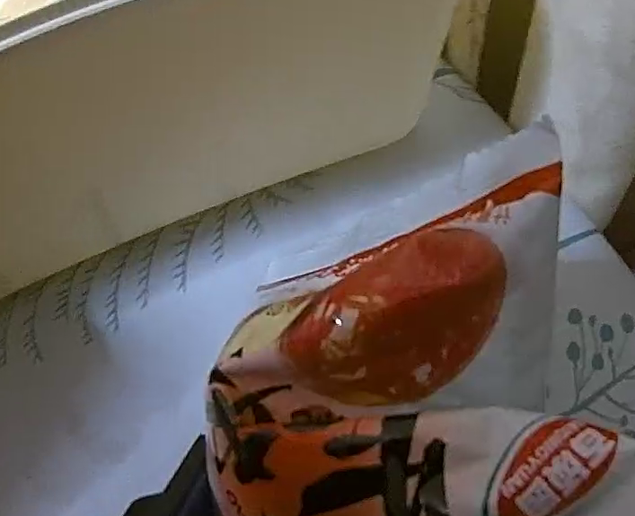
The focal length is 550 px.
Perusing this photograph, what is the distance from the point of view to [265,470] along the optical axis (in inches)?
3.17

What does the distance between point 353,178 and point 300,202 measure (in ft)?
0.065

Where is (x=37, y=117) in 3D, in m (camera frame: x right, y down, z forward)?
(-0.063, -0.032, 0.108)

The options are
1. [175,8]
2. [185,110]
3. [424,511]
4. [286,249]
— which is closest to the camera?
[424,511]

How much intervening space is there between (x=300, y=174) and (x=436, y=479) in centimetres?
11.7

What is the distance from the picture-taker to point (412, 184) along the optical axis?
0.179m

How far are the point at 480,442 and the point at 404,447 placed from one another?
11 mm

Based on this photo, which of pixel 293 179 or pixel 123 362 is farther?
pixel 293 179

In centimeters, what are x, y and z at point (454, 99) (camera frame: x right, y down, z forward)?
(5.2, -6.2, 20.3)

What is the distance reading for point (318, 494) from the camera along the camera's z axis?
7.7 cm

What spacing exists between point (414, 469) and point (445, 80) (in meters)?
0.174

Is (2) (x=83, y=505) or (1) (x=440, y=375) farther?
(2) (x=83, y=505)

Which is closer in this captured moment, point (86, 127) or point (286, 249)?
point (86, 127)

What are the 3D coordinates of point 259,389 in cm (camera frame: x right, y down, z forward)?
(-1.0, 2.1, 8.6)

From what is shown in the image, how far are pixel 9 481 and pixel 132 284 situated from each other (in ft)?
0.225

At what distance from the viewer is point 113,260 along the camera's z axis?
16.4 cm

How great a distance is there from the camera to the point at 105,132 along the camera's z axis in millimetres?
122

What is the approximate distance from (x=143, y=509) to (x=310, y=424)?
36 mm

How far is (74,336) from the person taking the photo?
150 mm

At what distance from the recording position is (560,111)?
16.5cm

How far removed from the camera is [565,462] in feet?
0.219

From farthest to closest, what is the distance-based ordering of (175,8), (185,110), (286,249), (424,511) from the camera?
(286,249) → (185,110) → (175,8) → (424,511)

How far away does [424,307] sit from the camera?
82mm
